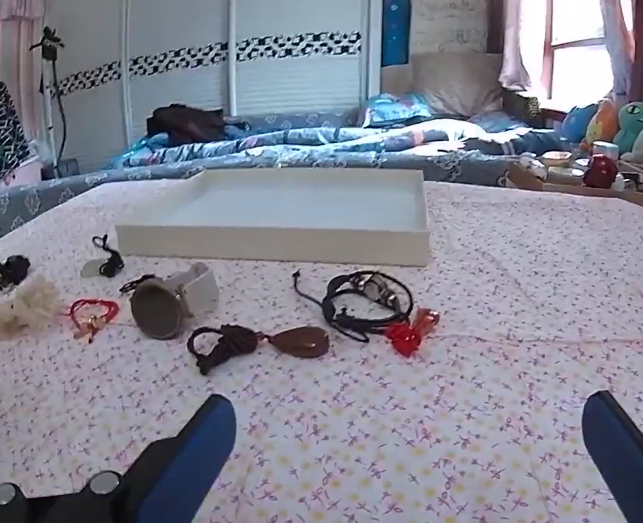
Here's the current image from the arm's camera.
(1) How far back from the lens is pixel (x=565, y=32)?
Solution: 188 cm.
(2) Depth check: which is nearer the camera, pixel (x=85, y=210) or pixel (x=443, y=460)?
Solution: Pixel (x=443, y=460).
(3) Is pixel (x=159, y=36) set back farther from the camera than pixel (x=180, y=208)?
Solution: Yes.
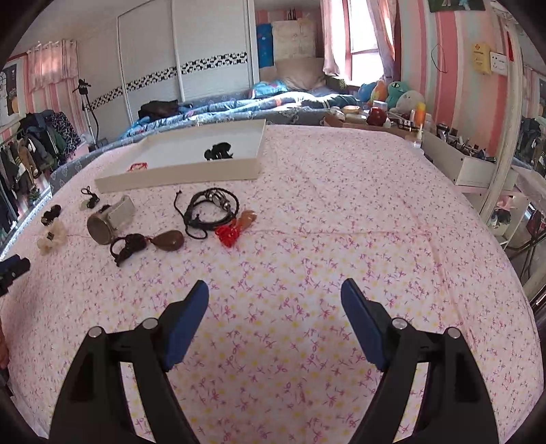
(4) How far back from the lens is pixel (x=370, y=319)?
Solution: 7 cm.
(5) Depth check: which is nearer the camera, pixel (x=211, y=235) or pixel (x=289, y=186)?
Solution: Pixel (x=211, y=235).
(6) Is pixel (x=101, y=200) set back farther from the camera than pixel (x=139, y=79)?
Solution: No.
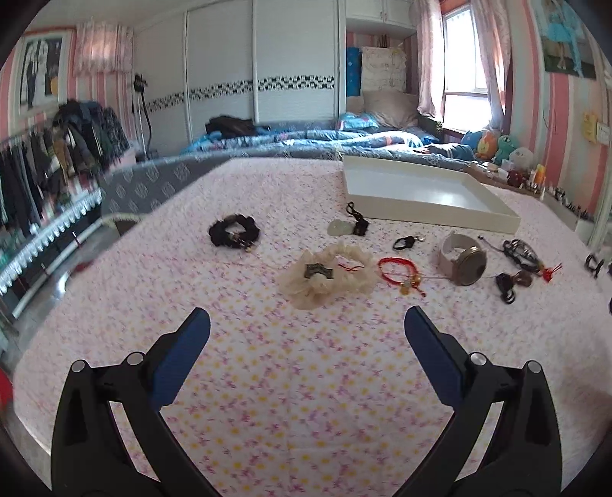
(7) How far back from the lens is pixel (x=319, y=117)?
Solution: 251 cm.
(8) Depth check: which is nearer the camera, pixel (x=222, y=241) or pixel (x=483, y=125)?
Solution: Pixel (x=222, y=241).
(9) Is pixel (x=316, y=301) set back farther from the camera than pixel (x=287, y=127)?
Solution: No.
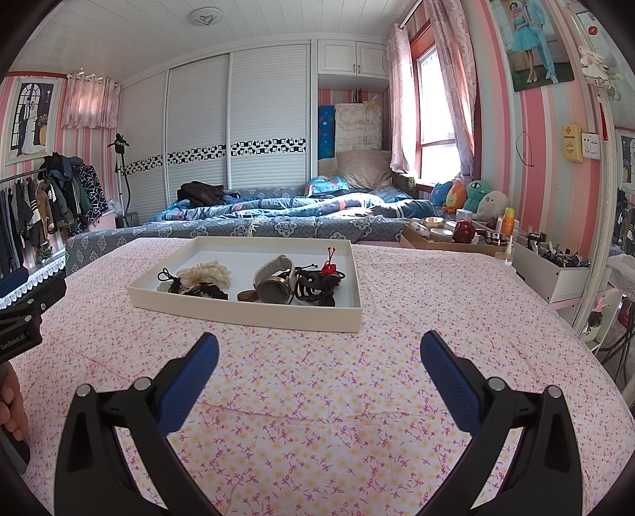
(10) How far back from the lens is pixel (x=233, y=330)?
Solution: 27 cm.
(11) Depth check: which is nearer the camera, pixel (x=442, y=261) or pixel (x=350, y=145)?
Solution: Pixel (x=442, y=261).
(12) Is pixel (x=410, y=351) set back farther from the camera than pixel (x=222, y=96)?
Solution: No.
